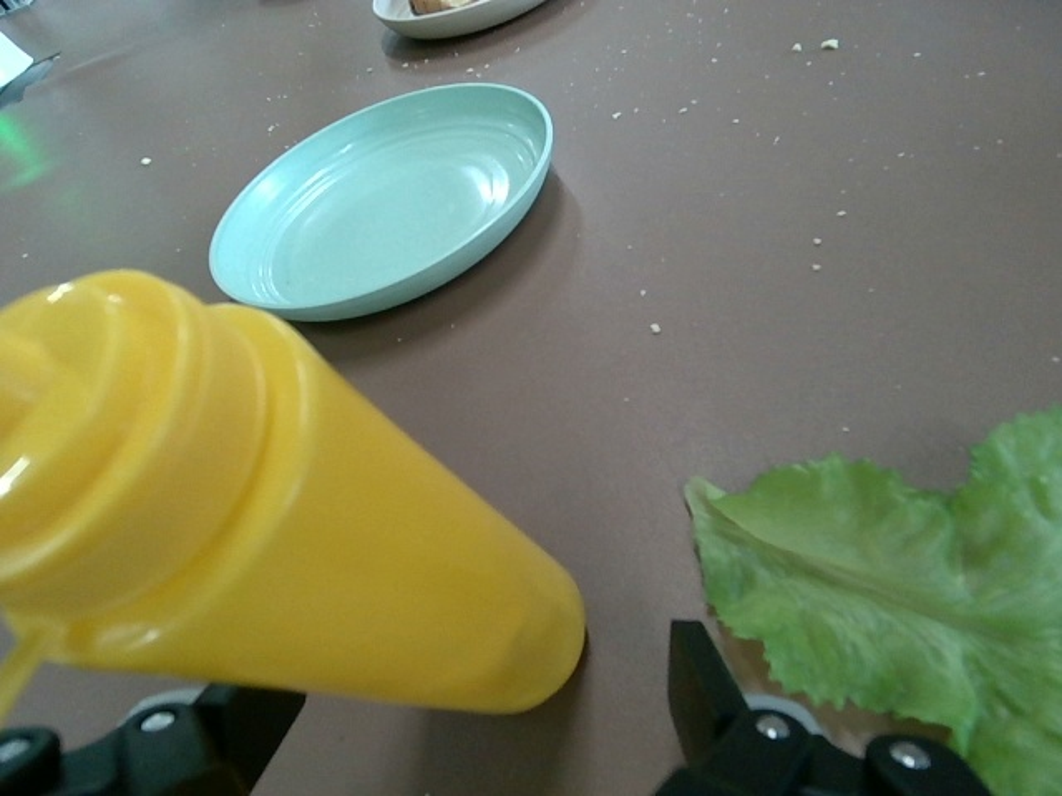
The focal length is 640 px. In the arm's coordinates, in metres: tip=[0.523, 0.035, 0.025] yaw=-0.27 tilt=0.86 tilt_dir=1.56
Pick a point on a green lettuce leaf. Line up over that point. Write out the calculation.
Green lettuce leaf: pixel (898, 596)
Spot straight below the gripper: (493, 634)
Offset right in the image: about 0.102 m
Offset up in the image: about 0.006 m
Image right, in the arm's axes = (cos(yaw), sin(yaw)) = (cos(-0.27), sin(-0.27)) = (0.964, -0.267)
Image up, in the arm's axes = (-sin(yaw), cos(yaw)) = (0.267, 0.964)
Move = offset right * image right + offset up * image up = 0.102 * (0.964, -0.267) + 0.006 * (0.267, 0.964) = (0.100, -0.021) m
Target = tip + move = (0.523, 0.035) + (0.100, -0.021) = (0.623, 0.014) m
Length of the move = sqrt(0.100^2 + (-0.021)^2) = 0.102 m
Already lined up (within 0.02 m)? 0.102 >= 0.02, so no
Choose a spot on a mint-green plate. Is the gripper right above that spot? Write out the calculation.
Mint-green plate: pixel (390, 201)
Spot straight below the gripper: (493, 634)
Offset right in the image: about -0.081 m
Offset up in the image: about 0.273 m
Image right, in the arm's axes = (cos(yaw), sin(yaw)) = (cos(-0.27), sin(-0.27)) = (0.964, -0.267)
Image up, in the arm's axes = (-sin(yaw), cos(yaw)) = (0.267, 0.964)
Move = offset right * image right + offset up * image up = -0.081 * (0.964, -0.267) + 0.273 * (0.267, 0.964) = (-0.005, 0.285) m
Target = tip + move = (0.523, 0.035) + (-0.005, 0.285) = (0.518, 0.320) m
Length of the move = sqrt((-0.005)^2 + 0.285^2) = 0.285 m
Lined up (within 0.02 m)? 0.285 >= 0.02, so no
